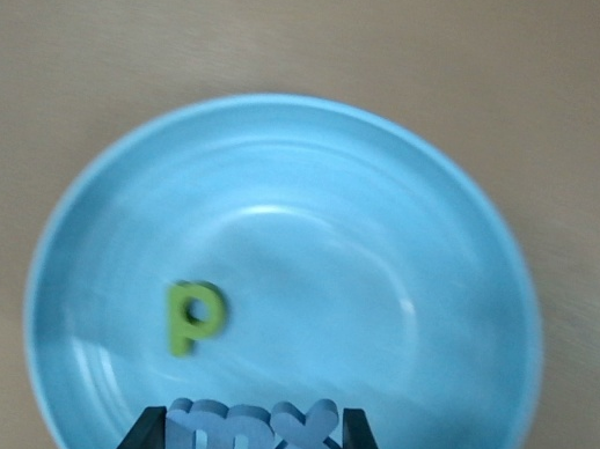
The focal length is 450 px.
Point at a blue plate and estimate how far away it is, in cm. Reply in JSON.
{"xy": [368, 272], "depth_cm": 18.0}
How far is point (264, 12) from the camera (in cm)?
17.2
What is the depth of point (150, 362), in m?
0.198
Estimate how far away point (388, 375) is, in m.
0.189
